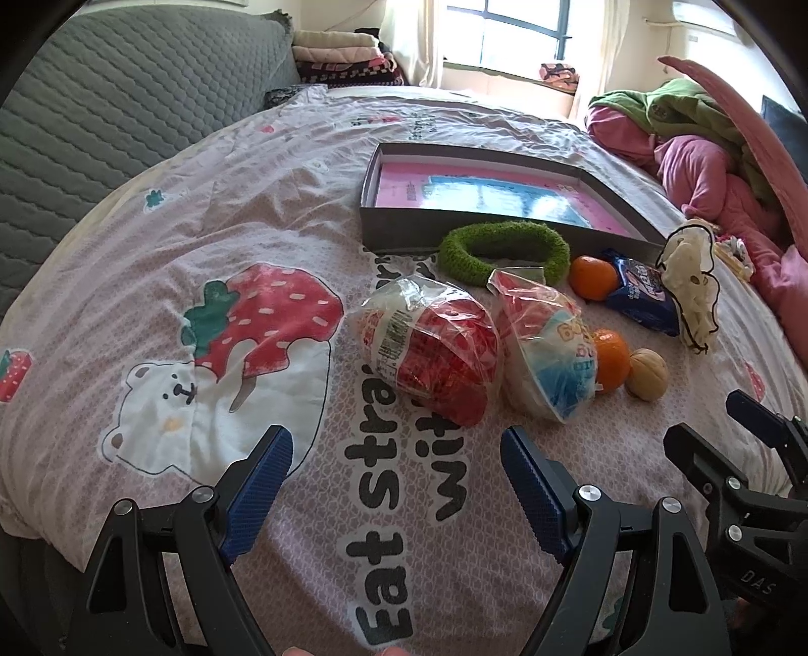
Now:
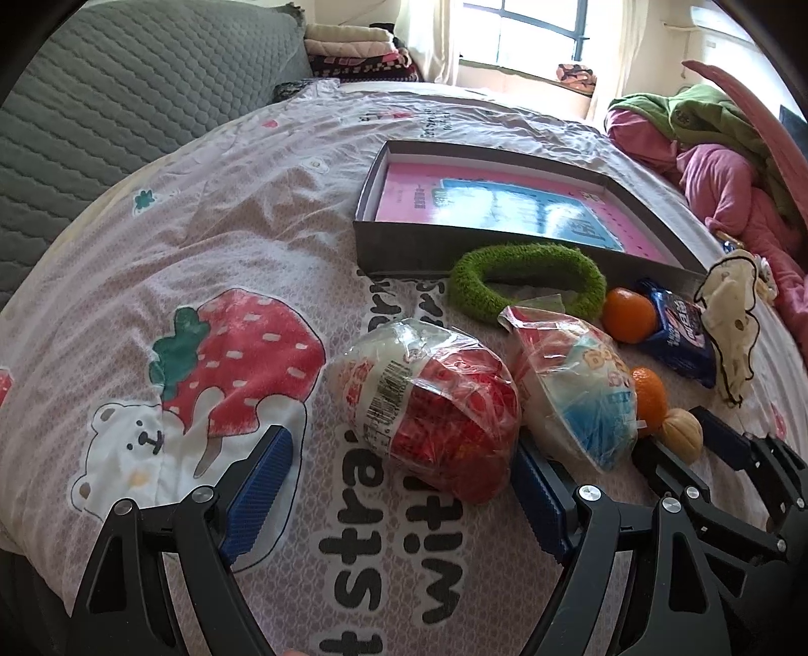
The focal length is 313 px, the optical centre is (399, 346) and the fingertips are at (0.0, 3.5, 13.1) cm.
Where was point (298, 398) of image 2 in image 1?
[323, 340]
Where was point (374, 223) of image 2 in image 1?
[375, 208]
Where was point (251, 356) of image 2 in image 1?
[281, 310]
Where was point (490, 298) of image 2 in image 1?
[472, 262]
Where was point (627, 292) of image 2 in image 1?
[590, 258]
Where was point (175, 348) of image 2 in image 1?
[206, 316]
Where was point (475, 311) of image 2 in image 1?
[461, 274]
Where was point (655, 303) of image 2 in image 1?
[617, 267]
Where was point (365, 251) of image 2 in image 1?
[369, 234]
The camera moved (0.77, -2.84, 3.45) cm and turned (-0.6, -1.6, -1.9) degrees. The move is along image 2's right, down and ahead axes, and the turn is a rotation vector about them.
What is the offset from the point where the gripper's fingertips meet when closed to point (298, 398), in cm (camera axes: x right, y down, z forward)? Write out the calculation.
Same point in image 1: (323, 340)
Lens distortion: small
Corrected for the turn = (323, 340) rotated by (0.6, 1.6, 1.9) degrees = (332, 334)
Shift in y = 334 − 398 = -64 px
Pixels from centre = 334 − 346 = -12 px
Depth = (focal length × move down − pixels from centre × move ahead) / shift = (313 × (-2.84) − (-12) × 3.45) / (-64) = (-888.92 − (-41.4)) / (-64) = -847.52 / (-64) = 13.2 cm
Right of the camera ≈ -4.5 cm
Down from the camera ≈ 2.3 cm
From the fingertips = (right, down, depth) − fingertips = (-4.5, 2.3, 13.2) − (0.0, 3.5, 13.1) = (-4.5, -1.2, 0.1) cm
Would closing now pinch that exact spot? maybe
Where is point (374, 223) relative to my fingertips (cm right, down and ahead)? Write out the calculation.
Same point in image 1: (375, 208)
Lens distortion: too large to triangulate
Depth by eye ≈ 16.8 cm
Right of the camera ≈ -1.4 cm
Down from the camera ≈ -7.0 cm
From the fingertips = (right, down, depth) − fingertips = (-1.4, -7.0, 16.8) − (0.0, 3.5, 13.1) = (-1.4, -10.5, 3.7) cm
Would closing now pinch that exact spot? no
